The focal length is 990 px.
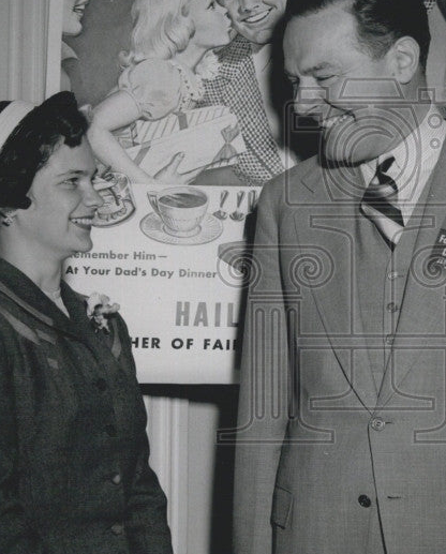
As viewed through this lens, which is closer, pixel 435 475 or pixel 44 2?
pixel 435 475

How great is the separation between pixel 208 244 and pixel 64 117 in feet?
1.32

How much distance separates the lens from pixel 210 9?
213 centimetres

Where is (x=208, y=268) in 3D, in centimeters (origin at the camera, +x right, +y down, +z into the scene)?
(-3, -2, 211)

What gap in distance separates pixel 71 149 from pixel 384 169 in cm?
64

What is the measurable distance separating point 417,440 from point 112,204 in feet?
2.63

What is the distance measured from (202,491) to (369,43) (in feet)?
3.29

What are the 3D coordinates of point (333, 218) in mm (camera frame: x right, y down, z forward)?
(221, -117, 1972)

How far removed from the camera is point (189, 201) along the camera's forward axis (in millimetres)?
2120

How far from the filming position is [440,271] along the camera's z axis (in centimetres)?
187

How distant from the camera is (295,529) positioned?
6.25 ft

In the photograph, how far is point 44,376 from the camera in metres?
1.96

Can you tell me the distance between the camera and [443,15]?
2.06m

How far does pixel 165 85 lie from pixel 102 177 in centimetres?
24

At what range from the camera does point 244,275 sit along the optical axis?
2.10 m

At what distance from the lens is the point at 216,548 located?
6.99 ft

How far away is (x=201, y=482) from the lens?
215 centimetres

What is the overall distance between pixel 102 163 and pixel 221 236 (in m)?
0.30

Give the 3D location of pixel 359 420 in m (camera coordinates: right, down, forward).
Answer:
(0.26, 0.27, 1.87)
